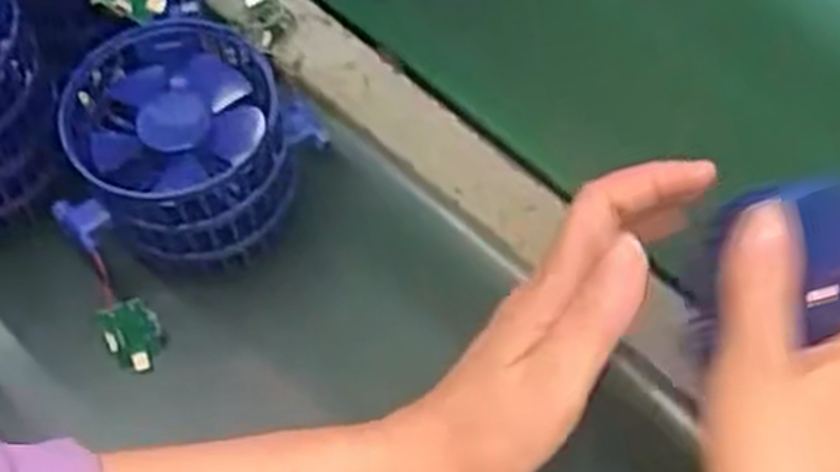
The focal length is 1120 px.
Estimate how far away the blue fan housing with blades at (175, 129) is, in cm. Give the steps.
Endpoints: (59, 139), (327, 139)
Physical size ~ 12.0 cm
Size in the image = 327 - 59 = 268 px
Depth = focal length * physical size / size in the image = 1120 * 12.0 / 268 = 50.1 cm
